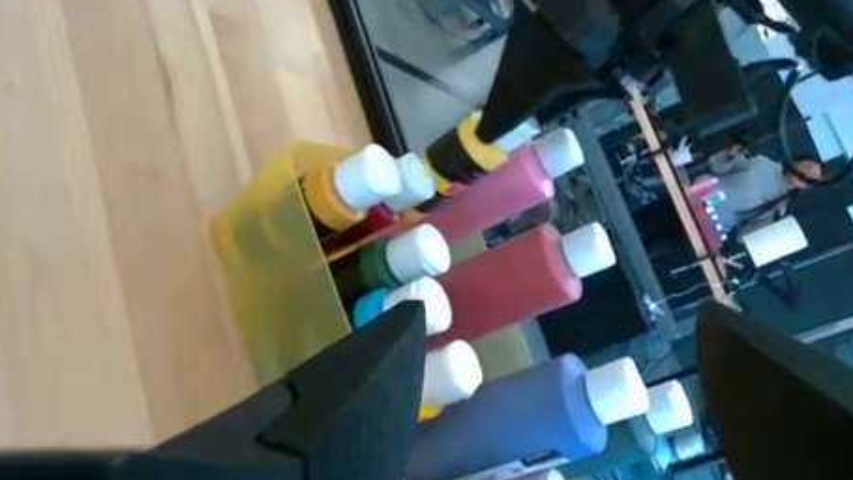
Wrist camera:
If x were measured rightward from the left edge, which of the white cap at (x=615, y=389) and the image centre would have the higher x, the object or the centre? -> The object
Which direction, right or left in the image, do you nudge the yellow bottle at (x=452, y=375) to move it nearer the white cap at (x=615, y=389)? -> Right
